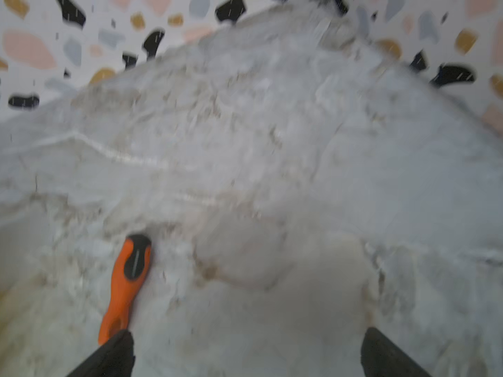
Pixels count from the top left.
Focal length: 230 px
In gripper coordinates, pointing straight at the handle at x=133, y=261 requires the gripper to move down.
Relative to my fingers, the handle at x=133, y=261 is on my left.
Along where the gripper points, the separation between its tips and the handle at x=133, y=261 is 92mm.
